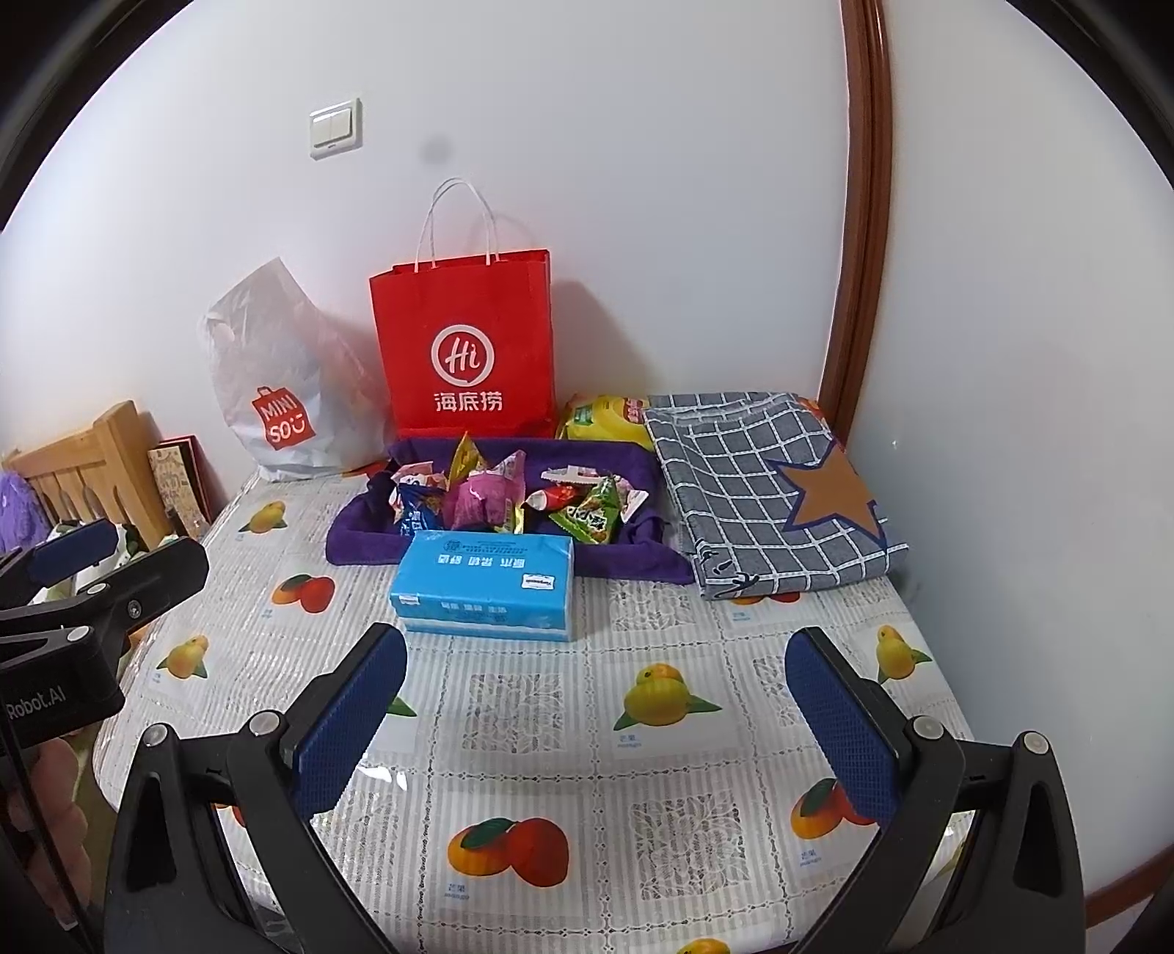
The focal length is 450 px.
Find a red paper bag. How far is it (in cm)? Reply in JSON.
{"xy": [467, 343], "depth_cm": 52.5}
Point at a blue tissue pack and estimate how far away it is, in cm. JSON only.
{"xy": [458, 584], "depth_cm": 36.1}
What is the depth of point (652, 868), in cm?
22.6
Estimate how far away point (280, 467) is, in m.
0.561
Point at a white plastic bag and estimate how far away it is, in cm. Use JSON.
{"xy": [295, 392], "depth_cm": 48.8}
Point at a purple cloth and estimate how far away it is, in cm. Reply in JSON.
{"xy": [360, 534], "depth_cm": 43.7}
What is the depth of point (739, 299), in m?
0.626
